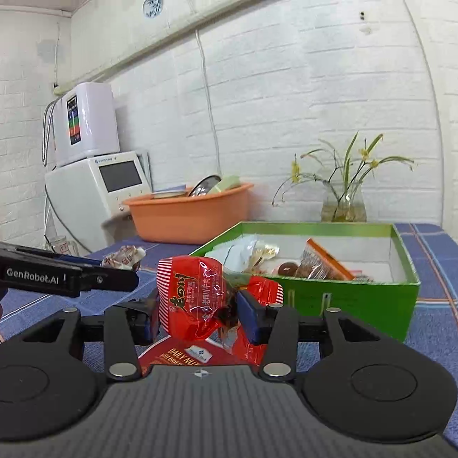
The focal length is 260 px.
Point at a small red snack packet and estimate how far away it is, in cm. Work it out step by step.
Location: (192, 285)
Endpoints: (189, 256), (196, 340)
Size in pixels = √((196 − 189)² + (340 − 256)²) = 84 px
Actual size ≈ 4.2 cm
Distance from the camera = focal length × actual size ÷ size in pixels = 260 × 4.2 ÷ 84 = 13.0 cm
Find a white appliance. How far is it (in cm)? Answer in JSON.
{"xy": [88, 191], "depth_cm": 82.6}
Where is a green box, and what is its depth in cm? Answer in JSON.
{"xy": [383, 302], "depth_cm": 19.5}
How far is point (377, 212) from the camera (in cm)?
58.2
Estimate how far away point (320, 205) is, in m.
0.67
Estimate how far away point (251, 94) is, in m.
0.68
